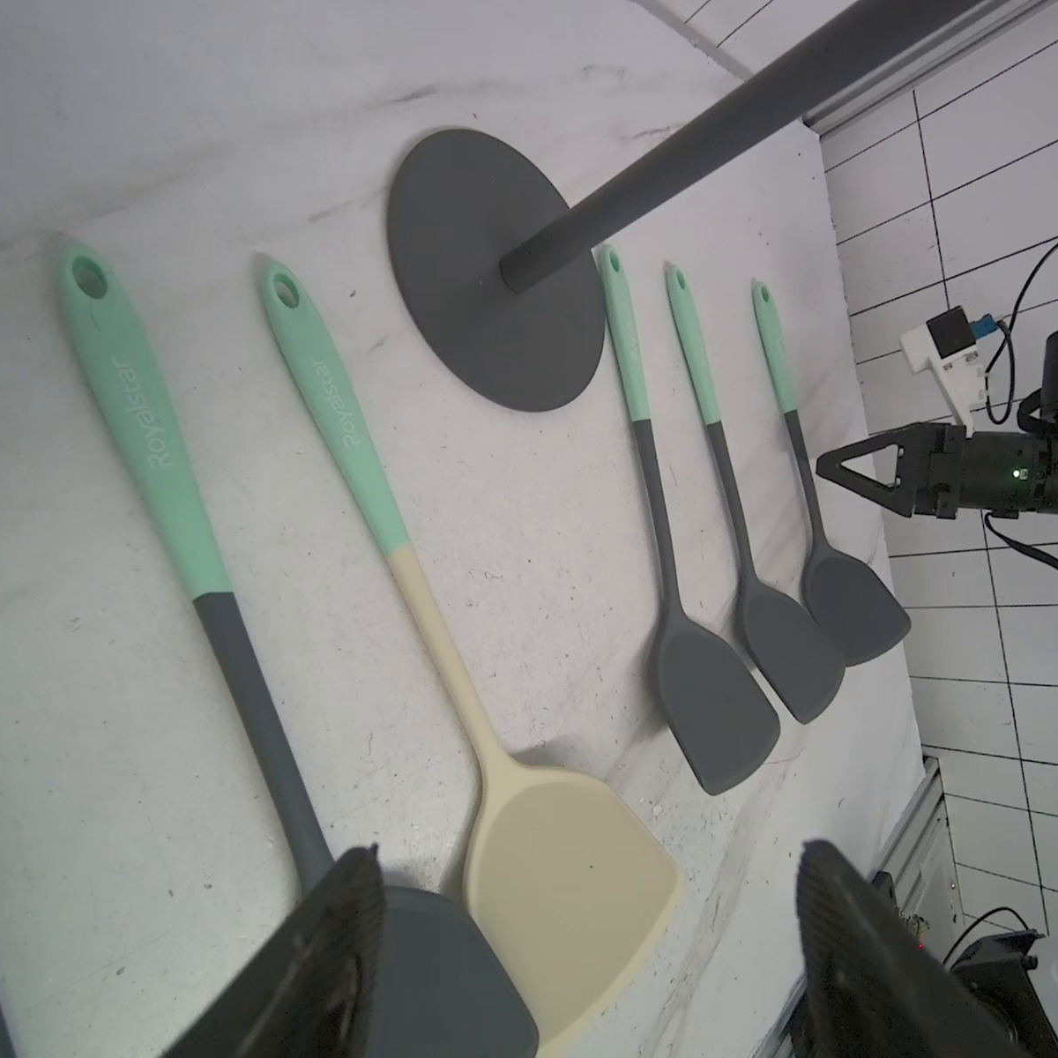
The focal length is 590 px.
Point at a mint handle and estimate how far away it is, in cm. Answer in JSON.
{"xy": [297, 324], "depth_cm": 23.4}
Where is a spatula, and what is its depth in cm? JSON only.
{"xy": [573, 883], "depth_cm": 27.0}
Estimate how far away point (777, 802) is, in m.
0.462
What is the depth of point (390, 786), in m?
0.246
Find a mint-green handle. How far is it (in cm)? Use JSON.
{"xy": [108, 339], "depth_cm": 18.9}
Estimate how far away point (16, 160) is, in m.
0.181
